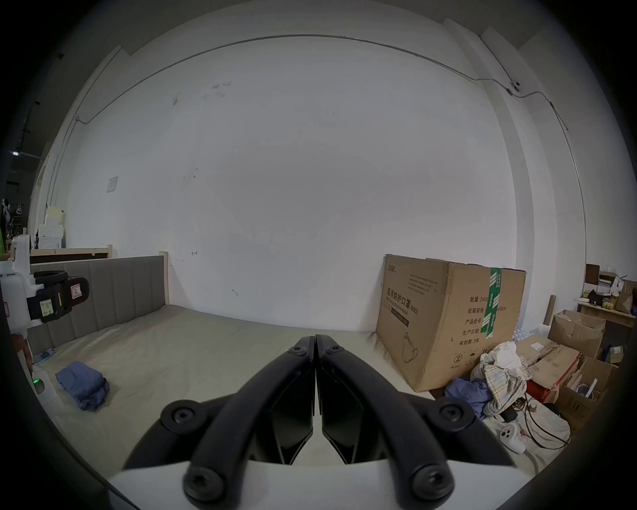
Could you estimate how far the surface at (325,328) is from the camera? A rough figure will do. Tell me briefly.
Depth: 115 centimeters.

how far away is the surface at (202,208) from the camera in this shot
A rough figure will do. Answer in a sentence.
It's roughly 111 centimeters from the lens.

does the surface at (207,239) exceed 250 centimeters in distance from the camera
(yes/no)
No.

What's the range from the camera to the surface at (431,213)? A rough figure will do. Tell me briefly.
Approximately 112 centimeters.

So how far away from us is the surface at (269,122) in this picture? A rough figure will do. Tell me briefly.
About 109 centimeters from the camera.

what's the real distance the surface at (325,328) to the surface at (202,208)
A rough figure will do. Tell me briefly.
Just about 115 centimeters.

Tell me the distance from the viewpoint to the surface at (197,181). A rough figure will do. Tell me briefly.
Around 110 centimeters.

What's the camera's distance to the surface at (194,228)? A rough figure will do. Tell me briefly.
Looks like 112 centimeters.

